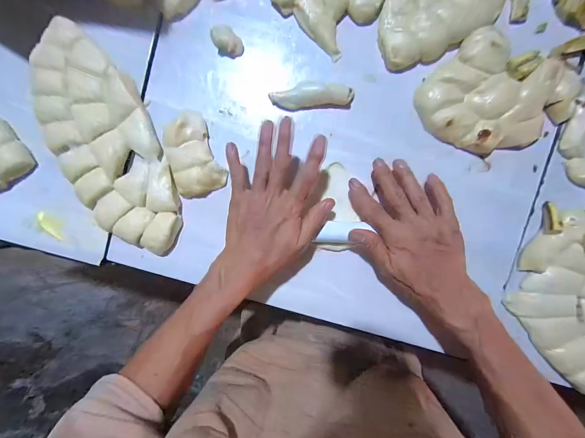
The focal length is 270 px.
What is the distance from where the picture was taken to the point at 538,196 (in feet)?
1.086

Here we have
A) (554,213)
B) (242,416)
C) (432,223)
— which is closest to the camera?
(242,416)

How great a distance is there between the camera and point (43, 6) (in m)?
0.302

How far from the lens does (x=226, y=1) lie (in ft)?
1.057

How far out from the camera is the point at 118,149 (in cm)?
32.1

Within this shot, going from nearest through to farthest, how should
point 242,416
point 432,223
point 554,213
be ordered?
point 242,416 → point 432,223 → point 554,213

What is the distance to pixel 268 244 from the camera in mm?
280

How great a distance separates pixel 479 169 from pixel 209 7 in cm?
37.8

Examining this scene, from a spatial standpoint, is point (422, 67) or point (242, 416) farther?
point (422, 67)

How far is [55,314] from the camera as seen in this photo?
804mm

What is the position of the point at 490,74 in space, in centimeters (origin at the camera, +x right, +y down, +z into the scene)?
(22.6, -16.5, 30.7)

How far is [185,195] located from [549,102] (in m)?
0.444

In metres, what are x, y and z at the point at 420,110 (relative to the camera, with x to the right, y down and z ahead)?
(0.152, -0.130, 0.321)

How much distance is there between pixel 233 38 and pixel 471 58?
0.904 feet

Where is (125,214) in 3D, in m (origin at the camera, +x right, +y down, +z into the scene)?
(-0.201, -0.006, 0.324)

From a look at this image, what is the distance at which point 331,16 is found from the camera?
1.033 ft

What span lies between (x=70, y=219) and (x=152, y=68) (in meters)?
0.212

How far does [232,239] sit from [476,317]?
0.257 metres

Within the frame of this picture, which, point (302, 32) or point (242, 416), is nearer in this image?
point (242, 416)

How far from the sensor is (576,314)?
0.328m

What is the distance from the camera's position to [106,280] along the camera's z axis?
0.971 meters

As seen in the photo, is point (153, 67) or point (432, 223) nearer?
point (432, 223)

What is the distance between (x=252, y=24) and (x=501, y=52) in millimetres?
288
